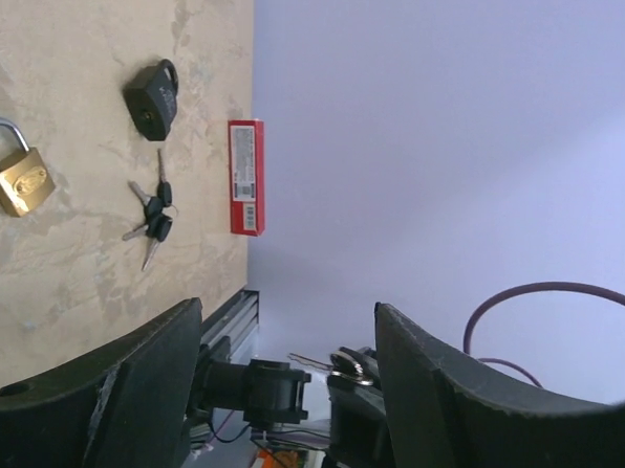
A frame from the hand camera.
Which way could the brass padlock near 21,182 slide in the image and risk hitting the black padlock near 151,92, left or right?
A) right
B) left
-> A)
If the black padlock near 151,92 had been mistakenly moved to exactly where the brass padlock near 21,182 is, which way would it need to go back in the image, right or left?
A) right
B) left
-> A)
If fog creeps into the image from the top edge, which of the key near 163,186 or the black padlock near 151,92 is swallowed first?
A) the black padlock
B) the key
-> A)
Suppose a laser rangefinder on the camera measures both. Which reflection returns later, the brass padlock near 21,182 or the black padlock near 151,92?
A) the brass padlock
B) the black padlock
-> B)
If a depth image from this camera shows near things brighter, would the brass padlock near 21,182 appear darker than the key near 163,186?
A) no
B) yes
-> A)
